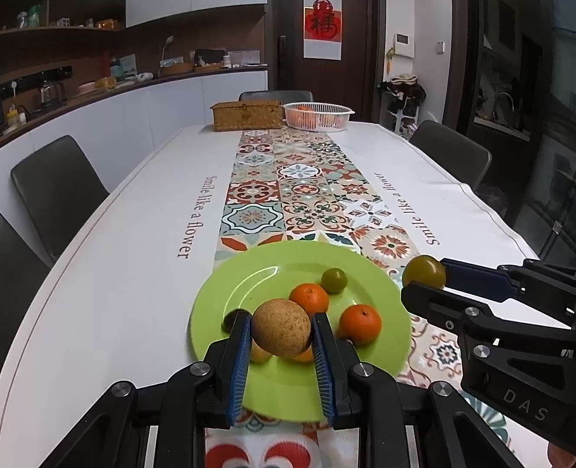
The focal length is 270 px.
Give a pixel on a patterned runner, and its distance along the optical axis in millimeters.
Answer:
(302, 188), 507 millimeters

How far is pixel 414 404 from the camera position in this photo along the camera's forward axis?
6.3 centimetres

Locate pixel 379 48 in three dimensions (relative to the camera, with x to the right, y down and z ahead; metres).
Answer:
(0.766, -1.566, 1.732)

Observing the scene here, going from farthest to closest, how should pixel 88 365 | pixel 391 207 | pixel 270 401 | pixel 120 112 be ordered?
1. pixel 120 112
2. pixel 391 207
3. pixel 88 365
4. pixel 270 401

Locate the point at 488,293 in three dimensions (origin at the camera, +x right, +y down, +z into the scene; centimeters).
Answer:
(11.8, 3.2, 12.0)

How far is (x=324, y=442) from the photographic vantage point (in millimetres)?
160

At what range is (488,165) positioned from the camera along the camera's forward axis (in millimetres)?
521

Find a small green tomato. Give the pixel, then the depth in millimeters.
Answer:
[334,281], 278 millimeters

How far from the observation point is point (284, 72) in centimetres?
197.7

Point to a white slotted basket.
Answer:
(338, 110)

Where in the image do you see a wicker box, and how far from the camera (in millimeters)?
(248, 117), 881 millimeters

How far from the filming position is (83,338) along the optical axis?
0.726 ft

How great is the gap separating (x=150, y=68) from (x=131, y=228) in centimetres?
198.7

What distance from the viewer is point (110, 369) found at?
0.198 m

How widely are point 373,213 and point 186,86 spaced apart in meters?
1.732

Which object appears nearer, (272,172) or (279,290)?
(279,290)

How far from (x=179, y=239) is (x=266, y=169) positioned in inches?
11.22

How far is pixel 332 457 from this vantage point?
0.487 ft

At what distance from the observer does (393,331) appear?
0.229 m

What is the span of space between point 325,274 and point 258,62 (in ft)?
6.543

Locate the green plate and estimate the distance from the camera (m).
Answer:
(250, 283), 0.291 m

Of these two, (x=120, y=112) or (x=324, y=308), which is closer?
(x=324, y=308)
